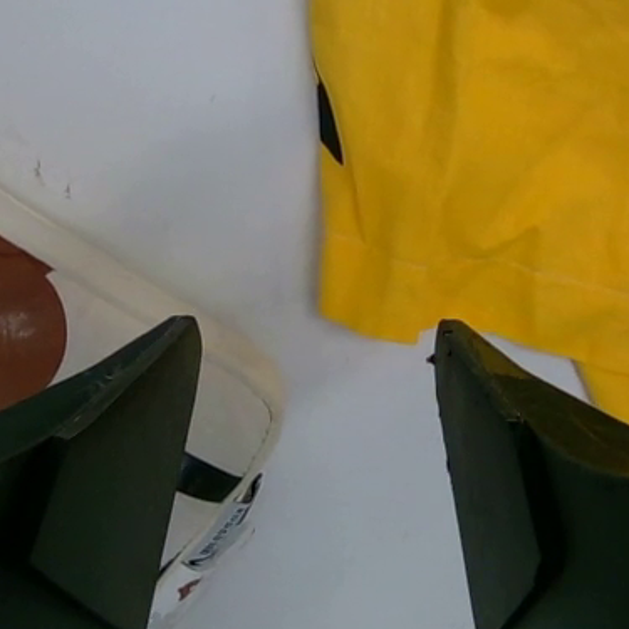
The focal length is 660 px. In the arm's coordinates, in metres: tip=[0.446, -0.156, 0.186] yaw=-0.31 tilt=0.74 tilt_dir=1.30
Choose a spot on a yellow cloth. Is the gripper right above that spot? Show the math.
Yellow cloth: at (594, 71)
Where the gripper would land: (342, 241)
Offset right in the image ≈ 0.115 m
Offset up in the image ≈ 0.077 m
Image right, in the arm's axes = (cos(yaw), sin(yaw)) = (cos(-0.31), sin(-0.31)) = (0.952, -0.305)
Image up, in the arm's axes = (-sin(yaw), cos(yaw)) = (0.305, 0.952)
Move = offset right × image right + offset up × image up = 0.115 × (0.952, -0.305) + 0.077 × (0.305, 0.952) = (0.133, 0.038) m
Goal = tip + move = (0.446, -0.156) + (0.133, 0.038) = (0.579, -0.118) m
Distance to move = √(0.133² + 0.038²) = 0.138 m
Lined up (within 0.02 m)? 0.138 ≥ 0.02, so no
